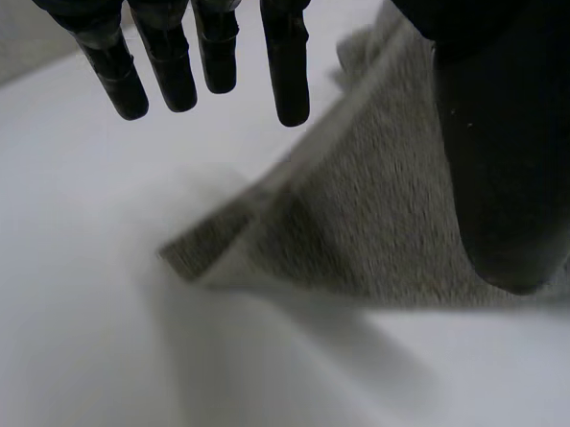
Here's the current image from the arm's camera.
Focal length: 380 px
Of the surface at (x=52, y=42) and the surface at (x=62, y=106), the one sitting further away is the surface at (x=52, y=42).
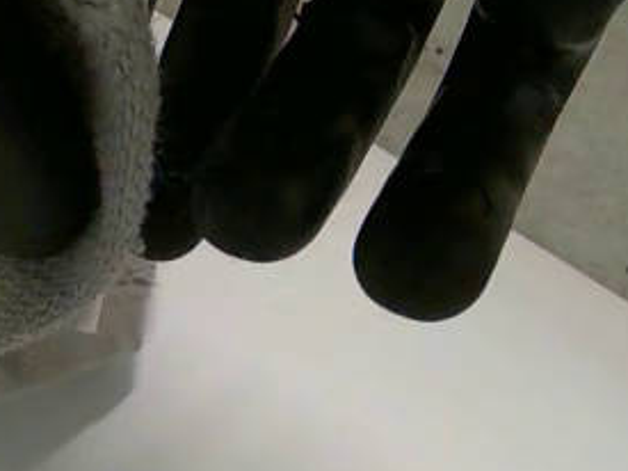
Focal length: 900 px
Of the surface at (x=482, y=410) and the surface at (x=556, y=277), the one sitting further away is the surface at (x=556, y=277).
